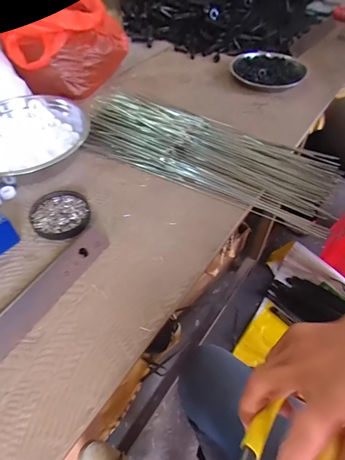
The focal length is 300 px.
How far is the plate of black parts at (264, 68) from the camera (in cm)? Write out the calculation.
Opposite edges: (230, 66), (306, 74)
Physical span ≈ 19.1 cm
Apparent span = √((306 − 230)² + (74 − 66)²) = 76 px
Distance = focal length × physical span / apparent span = 300 × 19.1 / 76 = 75.4 cm
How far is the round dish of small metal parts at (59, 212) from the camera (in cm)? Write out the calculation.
Opposite edges: (28, 215), (90, 215)
Physical span ≈ 9.5 cm
Apparent span = 90 − 28 = 62 px
Distance = focal length × physical span / apparent span = 300 × 9.5 / 62 = 46.0 cm
